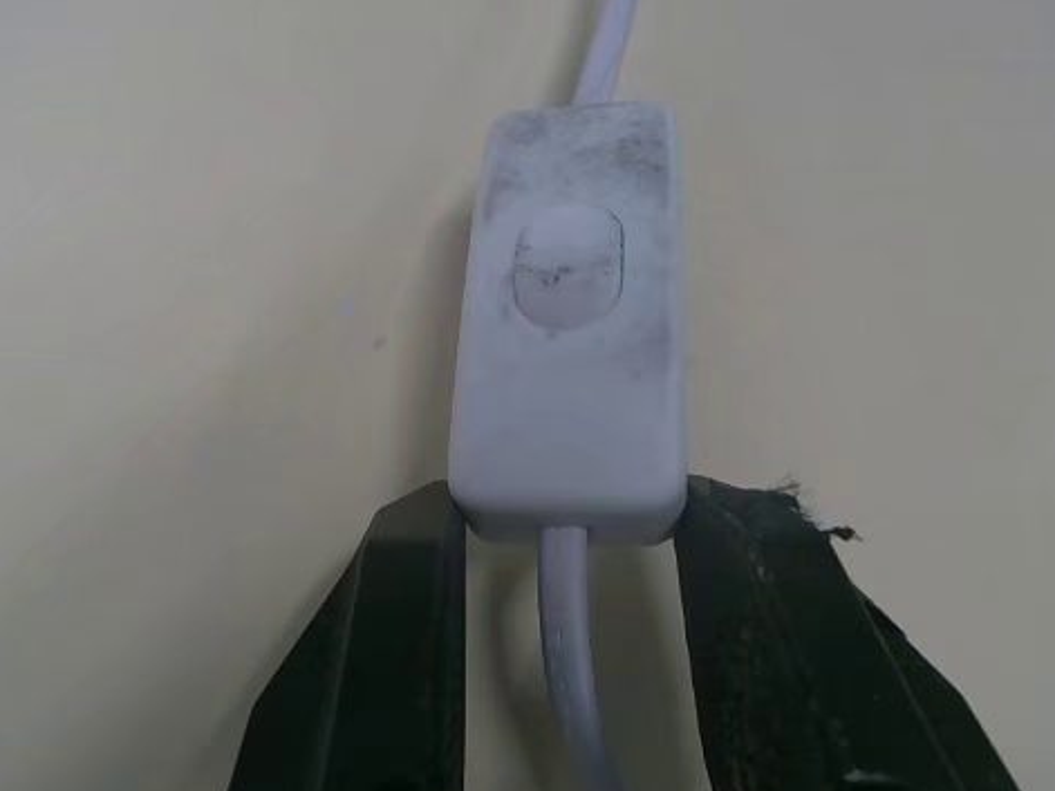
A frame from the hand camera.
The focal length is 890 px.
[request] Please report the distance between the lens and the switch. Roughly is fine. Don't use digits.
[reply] nine centimetres
